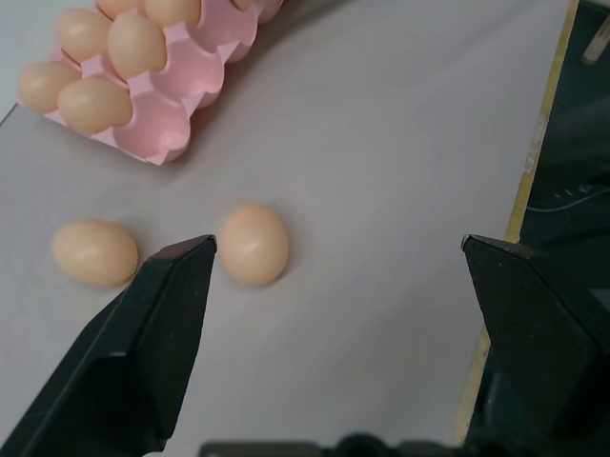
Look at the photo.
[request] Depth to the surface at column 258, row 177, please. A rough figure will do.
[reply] 24 cm.
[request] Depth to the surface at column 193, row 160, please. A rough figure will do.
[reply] 25 cm.
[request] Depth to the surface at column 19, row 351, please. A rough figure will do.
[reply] 22 cm.
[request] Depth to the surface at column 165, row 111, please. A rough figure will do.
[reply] 25 cm.
